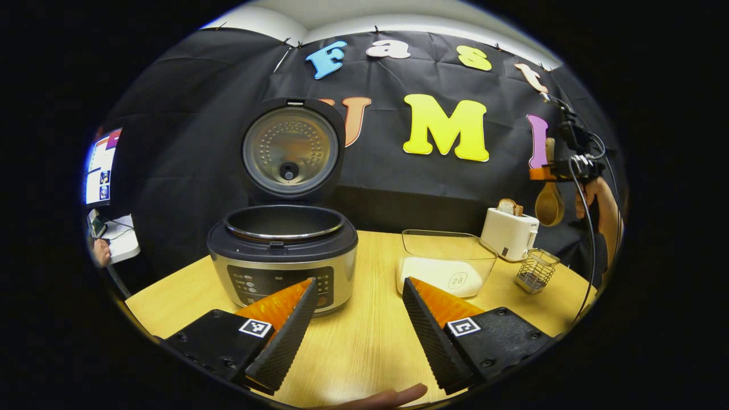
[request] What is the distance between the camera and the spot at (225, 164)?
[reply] 24 inches
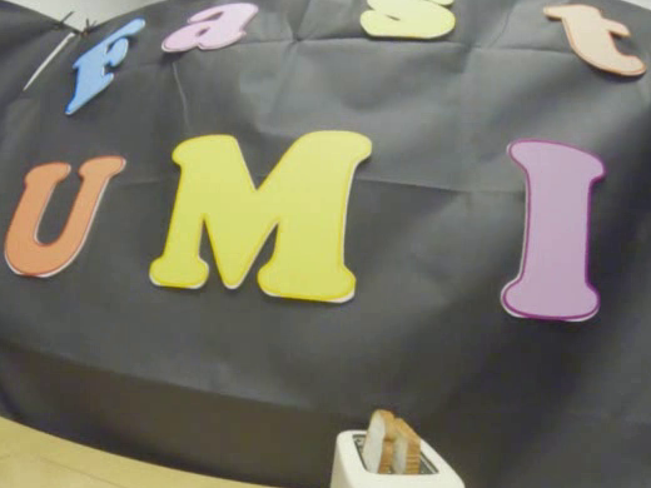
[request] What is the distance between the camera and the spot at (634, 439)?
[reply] 16 inches
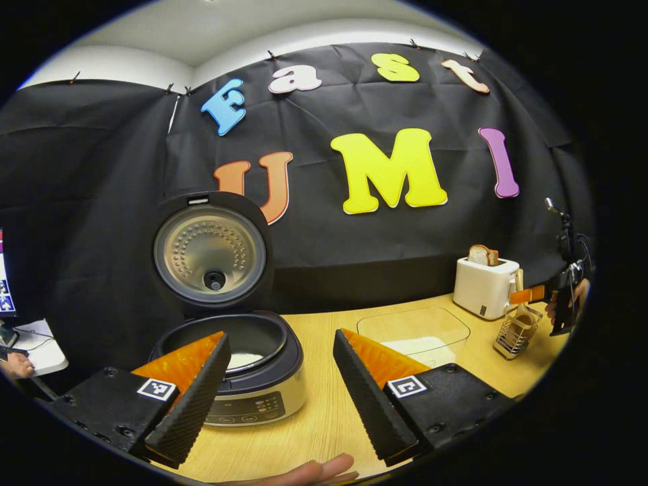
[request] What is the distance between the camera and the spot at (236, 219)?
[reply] 12 inches
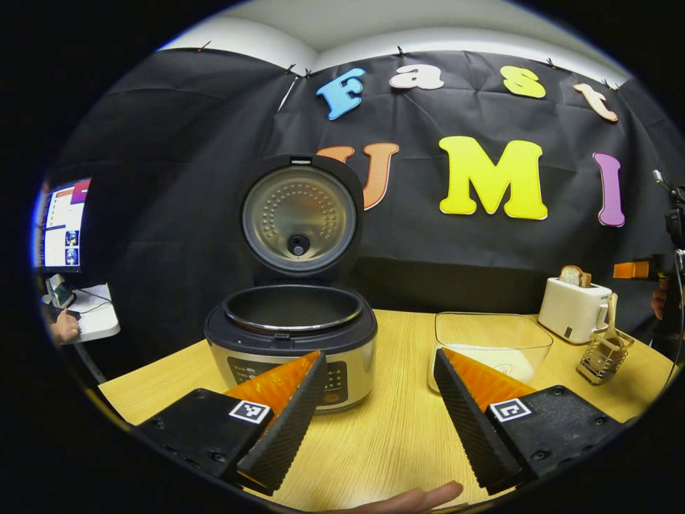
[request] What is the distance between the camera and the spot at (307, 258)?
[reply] 15 inches
